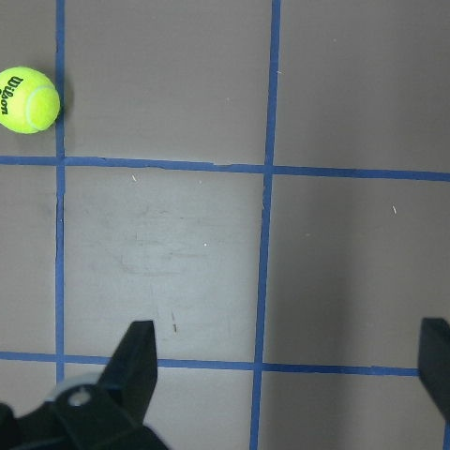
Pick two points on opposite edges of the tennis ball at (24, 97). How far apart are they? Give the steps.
Real size ≈ 6.8 cm
Opposite edges: (24, 67), (24, 133)
Size in pixels = 133 − 67 = 66 px
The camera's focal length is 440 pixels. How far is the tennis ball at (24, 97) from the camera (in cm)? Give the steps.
Distance from the camera = focal length × real size ÷ size in pixels = 440 × 6.8 ÷ 66 = 45.3 cm
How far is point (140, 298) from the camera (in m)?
0.52
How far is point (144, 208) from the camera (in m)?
0.51
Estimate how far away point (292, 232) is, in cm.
51.3
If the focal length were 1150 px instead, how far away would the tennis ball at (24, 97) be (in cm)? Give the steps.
Distance from the camera = focal length × real size ÷ size in pixels = 1150 × 6.8 ÷ 66 = 118.5 cm
